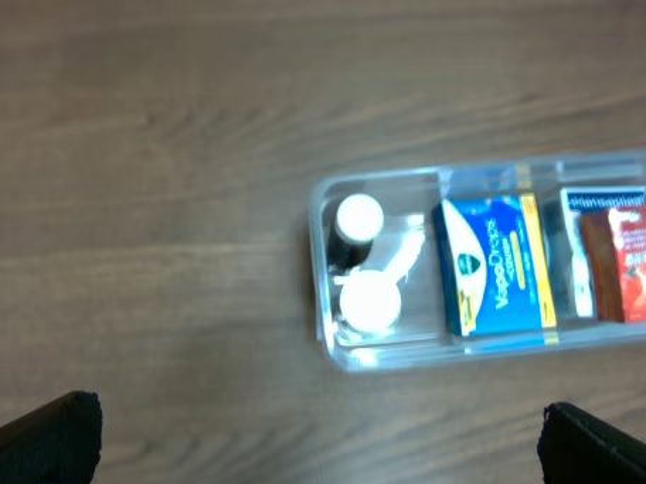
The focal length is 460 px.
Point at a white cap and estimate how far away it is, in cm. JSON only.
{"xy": [360, 212], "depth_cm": 29.2}
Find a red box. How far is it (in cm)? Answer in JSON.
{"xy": [636, 241], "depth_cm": 34.1}
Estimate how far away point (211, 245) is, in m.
0.398
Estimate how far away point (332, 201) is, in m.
0.317
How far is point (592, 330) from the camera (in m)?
0.346
